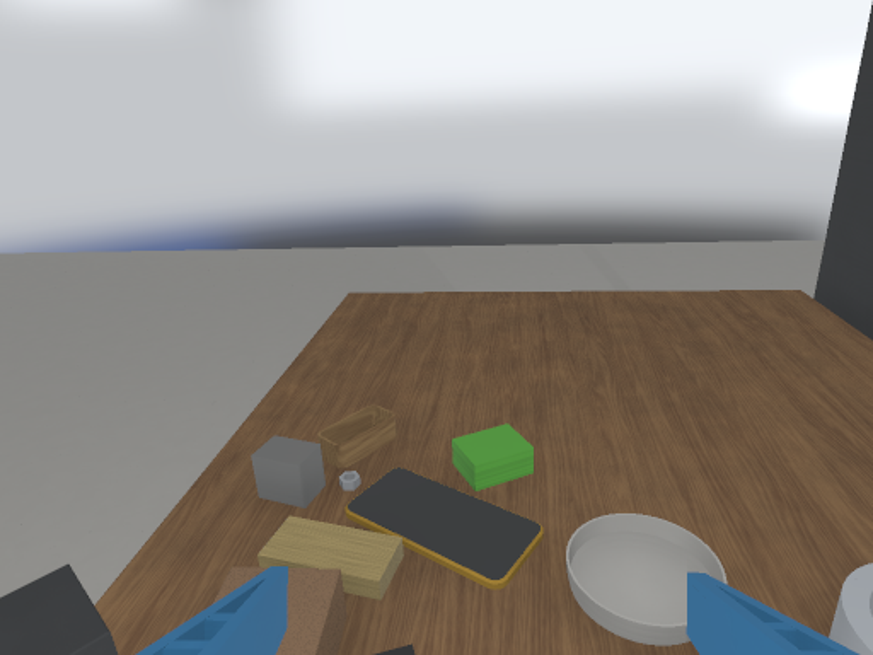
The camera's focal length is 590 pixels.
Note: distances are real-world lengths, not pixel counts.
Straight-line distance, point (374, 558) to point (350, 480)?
Approx. 10.9 centimeters.
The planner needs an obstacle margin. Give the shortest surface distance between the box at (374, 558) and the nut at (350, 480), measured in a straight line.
Approx. 5.9 centimeters.
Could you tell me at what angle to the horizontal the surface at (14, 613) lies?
Approx. 0 degrees.
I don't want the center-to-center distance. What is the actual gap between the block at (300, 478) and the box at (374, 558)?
Approx. 3.0 centimeters.
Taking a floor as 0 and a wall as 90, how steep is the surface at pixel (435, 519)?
Approx. 0 degrees.
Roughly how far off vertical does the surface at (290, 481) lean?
Approx. 0 degrees.
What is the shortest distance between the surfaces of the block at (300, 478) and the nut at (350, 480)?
Approx. 1.2 centimeters.
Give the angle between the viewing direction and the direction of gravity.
Approx. 68 degrees.
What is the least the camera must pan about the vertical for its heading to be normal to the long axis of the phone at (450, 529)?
Approx. 36 degrees.
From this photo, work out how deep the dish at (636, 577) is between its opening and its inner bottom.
Approx. 1.4 centimeters.
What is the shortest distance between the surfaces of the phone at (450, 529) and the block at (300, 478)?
Approx. 3.5 centimeters.
